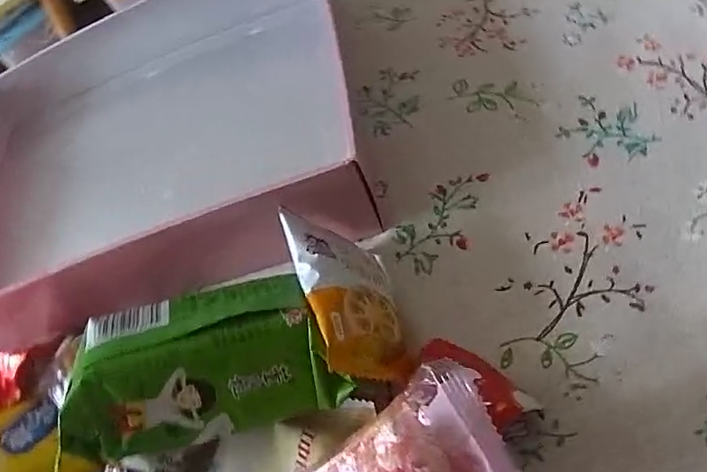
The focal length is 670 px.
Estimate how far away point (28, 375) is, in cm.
25.7
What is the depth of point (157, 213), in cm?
31.3
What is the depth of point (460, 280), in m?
0.25
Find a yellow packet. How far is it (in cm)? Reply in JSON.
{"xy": [7, 463], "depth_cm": 22.7}
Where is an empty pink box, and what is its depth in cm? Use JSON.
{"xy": [140, 147], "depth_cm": 34.2}
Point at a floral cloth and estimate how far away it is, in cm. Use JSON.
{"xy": [701, 183], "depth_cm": 23.9}
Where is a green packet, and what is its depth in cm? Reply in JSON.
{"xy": [203, 374], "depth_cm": 20.4}
